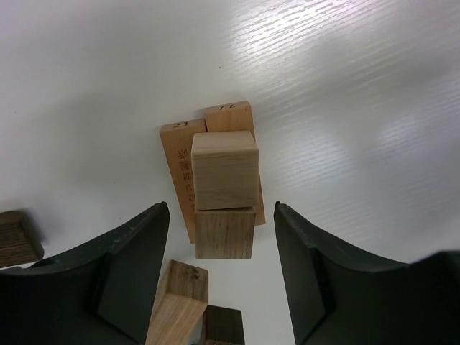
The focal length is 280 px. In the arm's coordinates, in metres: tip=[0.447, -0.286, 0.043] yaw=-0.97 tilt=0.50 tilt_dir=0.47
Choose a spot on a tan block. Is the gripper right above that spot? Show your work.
Tan block: at (224, 230)
Going straight down, the gripper lands at: (219, 207)
Offset right in the picture: about 0.002 m
Offset up in the picture: about -0.005 m
Picture right, in the arm's axes = (cos(yaw), sin(yaw)) = (cos(-0.97), sin(-0.97)) = (0.565, -0.825)
Picture up, in the arm's axes = (-sin(yaw), cos(yaw)) = (0.825, 0.565)
Move = offset right * picture right + offset up * picture up = 0.002 * (0.565, -0.825) + (-0.005) * (0.825, 0.565) = (-0.003, -0.004) m
New position = tip + move = (0.447, -0.286) + (-0.003, -0.004) = (0.444, -0.290) m
Distance to move = sqrt((-0.003)^2 + (-0.004)^2) = 0.005 m
Lined up (within 0.02 m)? 0.005 < 0.02, so yes
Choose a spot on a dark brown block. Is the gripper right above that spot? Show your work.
Dark brown block: at (21, 247)
Going straight down, the gripper lands at: (219, 207)
Offset right in the picture: about -0.118 m
Offset up in the picture: about -0.029 m
Picture right, in the arm's axes = (cos(yaw), sin(yaw)) = (cos(-0.97), sin(-0.97)) = (0.565, -0.825)
Picture up, in the arm's axes = (-sin(yaw), cos(yaw)) = (0.825, 0.565)
Move = offset right * picture right + offset up * picture up = -0.118 * (0.565, -0.825) + (-0.029) * (0.825, 0.565) = (-0.091, 0.081) m
New position = tip + move = (0.447, -0.286) + (-0.091, 0.081) = (0.356, -0.205) m
Distance to move = sqrt((-0.091)^2 + 0.081^2) = 0.122 m
Lined up (within 0.02 m)? 0.122 >= 0.02, so no
